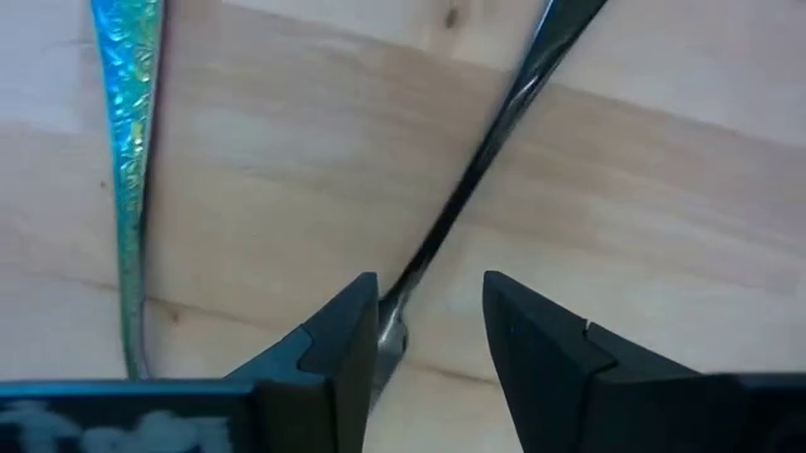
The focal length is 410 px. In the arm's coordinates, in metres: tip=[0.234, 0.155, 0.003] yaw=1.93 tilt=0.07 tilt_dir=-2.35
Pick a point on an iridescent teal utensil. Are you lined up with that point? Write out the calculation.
Iridescent teal utensil: at (127, 18)
Going straight down, the gripper lands at: (438, 272)
Error right in the picture ≈ -0.080 m
Error up in the picture ≈ 0.069 m
Picture right, in the arm's axes = (cos(yaw), sin(yaw)) = (cos(1.93), sin(1.93)) = (-0.352, 0.936)
Picture up, in the arm's axes = (-sin(yaw), cos(yaw)) = (-0.936, -0.352)
Move = error right × picture right + error up × picture up = -0.080 × (-0.352, 0.936) + 0.069 × (-0.936, -0.352) = (-0.036, -0.099) m
New position = tip + move = (0.234, 0.155) + (-0.036, -0.099) = (0.198, 0.056) m
Distance to move = √((-0.036)² + (-0.099)²) = 0.105 m
Lined up (within 0.02 m)? 0.105 ≥ 0.02, so no
